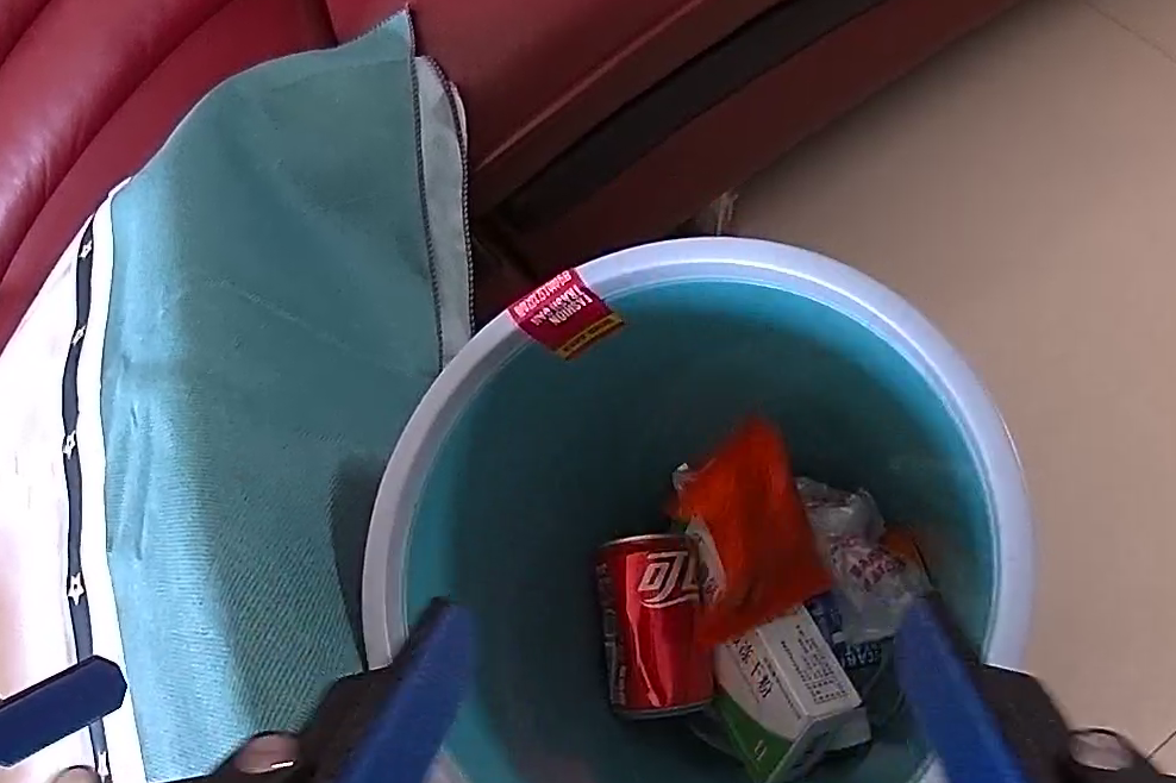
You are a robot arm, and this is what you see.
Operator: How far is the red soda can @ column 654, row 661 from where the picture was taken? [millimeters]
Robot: 362 mm
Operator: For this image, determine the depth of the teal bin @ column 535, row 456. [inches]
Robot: 12.8 in
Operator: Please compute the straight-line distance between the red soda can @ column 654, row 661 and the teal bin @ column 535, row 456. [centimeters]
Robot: 12.5 cm
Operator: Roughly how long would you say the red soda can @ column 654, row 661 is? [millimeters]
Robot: 94 mm
